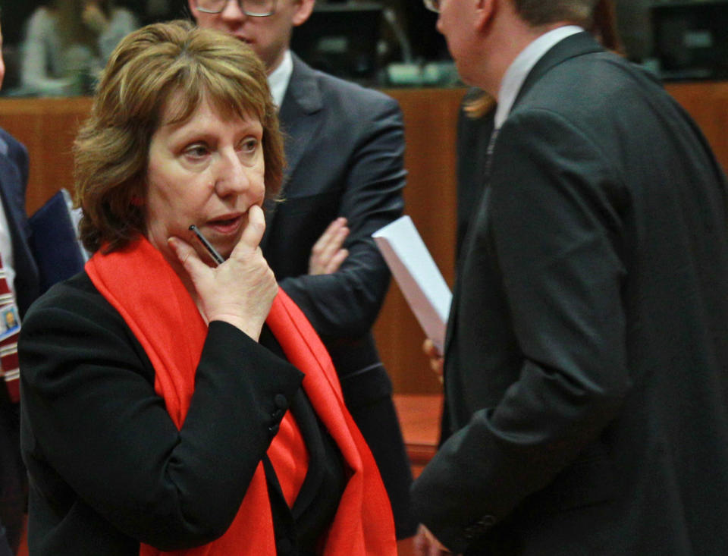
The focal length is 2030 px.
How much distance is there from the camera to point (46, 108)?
30.0ft

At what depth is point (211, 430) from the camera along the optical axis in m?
2.75

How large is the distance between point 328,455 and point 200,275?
428 millimetres

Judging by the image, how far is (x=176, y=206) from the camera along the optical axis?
10.3ft

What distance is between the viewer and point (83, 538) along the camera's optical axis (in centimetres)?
281

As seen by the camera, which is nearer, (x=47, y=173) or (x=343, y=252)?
(x=343, y=252)

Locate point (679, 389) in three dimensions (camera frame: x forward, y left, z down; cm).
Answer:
(287, -45, 16)

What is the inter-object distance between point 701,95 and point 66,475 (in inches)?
230

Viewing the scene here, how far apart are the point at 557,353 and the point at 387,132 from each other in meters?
2.39

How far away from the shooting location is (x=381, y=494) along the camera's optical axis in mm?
3430

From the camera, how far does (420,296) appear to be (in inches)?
157

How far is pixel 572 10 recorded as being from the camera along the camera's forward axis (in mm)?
3180

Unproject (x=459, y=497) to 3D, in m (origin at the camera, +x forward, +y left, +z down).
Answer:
(2.89, -0.14, 0.31)

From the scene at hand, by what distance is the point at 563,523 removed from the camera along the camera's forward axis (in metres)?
2.87

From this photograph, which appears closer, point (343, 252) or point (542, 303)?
point (542, 303)

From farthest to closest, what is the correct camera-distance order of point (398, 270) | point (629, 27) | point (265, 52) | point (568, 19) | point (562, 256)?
point (629, 27)
point (265, 52)
point (398, 270)
point (568, 19)
point (562, 256)

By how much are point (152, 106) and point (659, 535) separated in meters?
0.99

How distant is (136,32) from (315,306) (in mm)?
1344

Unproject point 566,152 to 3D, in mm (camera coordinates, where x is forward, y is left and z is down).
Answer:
(2717, -271, -168)

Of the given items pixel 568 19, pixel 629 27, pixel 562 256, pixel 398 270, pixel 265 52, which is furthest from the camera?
pixel 629 27

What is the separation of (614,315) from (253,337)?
576 mm

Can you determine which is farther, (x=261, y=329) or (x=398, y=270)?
(x=398, y=270)

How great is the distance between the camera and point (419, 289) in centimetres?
397
